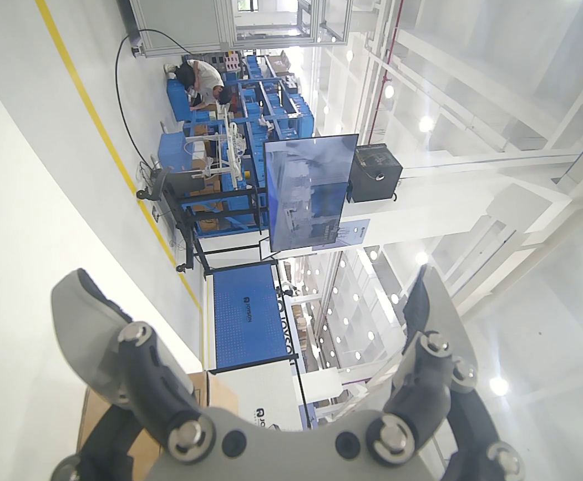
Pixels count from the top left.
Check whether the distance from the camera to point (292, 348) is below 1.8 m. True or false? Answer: false
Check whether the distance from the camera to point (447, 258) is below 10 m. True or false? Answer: true
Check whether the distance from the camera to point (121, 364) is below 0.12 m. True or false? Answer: true
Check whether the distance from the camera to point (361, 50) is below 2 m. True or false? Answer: false
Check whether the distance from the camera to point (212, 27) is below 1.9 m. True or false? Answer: false
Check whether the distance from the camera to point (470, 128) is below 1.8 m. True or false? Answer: false
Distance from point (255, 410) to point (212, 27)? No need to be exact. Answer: 3.8 m
